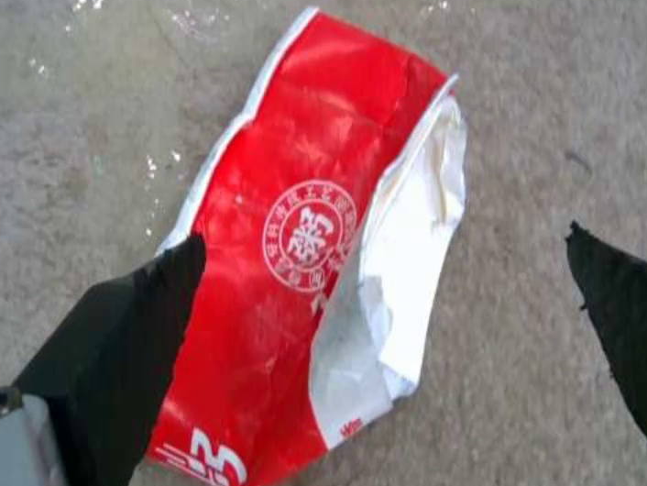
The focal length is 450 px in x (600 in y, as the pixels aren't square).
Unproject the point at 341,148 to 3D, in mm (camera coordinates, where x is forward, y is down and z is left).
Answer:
(193, -31, -8)

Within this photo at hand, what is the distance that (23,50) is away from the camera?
22.1 centimetres

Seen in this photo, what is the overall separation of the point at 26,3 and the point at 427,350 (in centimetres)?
23.2

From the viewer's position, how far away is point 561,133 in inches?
8.74

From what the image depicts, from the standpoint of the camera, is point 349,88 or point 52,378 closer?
point 52,378

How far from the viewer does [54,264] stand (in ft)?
0.597

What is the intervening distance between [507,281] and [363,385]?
0.084 metres

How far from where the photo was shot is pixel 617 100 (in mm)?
232

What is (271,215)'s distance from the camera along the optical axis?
182 mm

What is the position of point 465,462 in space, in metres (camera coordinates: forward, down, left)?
(0.159, 0.060, -0.052)

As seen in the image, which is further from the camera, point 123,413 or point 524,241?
point 524,241

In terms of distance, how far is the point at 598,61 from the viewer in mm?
242

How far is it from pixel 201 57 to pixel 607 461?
223mm

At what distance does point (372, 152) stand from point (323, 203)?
0.028m

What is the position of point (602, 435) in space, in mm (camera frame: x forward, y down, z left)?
(161, 55, -106)

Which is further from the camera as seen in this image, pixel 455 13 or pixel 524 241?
pixel 455 13

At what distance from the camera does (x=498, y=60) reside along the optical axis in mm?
239

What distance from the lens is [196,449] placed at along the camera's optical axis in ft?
0.493

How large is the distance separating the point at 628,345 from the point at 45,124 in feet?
0.752

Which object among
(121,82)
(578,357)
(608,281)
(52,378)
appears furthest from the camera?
(121,82)

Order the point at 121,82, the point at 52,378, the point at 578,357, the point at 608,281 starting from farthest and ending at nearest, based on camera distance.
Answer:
the point at 121,82 > the point at 578,357 > the point at 608,281 > the point at 52,378

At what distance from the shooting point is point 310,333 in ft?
0.529

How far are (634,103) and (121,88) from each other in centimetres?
26.5
